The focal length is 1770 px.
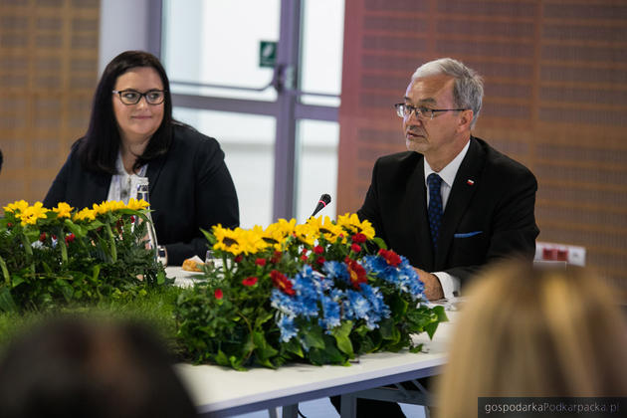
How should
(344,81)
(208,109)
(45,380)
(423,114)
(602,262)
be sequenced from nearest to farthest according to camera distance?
(45,380) → (423,114) → (602,262) → (344,81) → (208,109)

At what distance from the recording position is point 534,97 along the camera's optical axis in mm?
10039

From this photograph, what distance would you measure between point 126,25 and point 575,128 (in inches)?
200

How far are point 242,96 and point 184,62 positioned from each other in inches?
33.6

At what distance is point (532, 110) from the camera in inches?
396

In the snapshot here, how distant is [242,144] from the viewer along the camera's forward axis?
1334 centimetres

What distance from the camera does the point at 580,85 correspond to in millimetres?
9727

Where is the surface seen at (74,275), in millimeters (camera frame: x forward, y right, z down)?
(4309, -584, 161)

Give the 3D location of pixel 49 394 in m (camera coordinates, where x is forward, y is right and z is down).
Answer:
(1.15, -0.17, 0.12)

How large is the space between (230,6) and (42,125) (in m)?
1.69

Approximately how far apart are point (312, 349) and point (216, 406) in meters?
0.56

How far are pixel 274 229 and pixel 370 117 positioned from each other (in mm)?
7303

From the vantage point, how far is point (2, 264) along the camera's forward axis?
415 centimetres

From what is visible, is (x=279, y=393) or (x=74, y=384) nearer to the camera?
(x=74, y=384)

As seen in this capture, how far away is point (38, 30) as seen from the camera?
523 inches

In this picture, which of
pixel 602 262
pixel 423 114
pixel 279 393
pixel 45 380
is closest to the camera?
pixel 45 380

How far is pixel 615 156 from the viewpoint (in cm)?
959

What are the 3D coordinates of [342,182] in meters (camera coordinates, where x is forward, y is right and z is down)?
(11.53, 0.19, -0.17)

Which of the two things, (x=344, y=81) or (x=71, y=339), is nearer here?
(x=71, y=339)

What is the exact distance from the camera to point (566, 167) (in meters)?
9.89

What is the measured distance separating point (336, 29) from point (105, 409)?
11337 millimetres

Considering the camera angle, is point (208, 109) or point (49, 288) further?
point (208, 109)

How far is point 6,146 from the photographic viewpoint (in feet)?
43.5
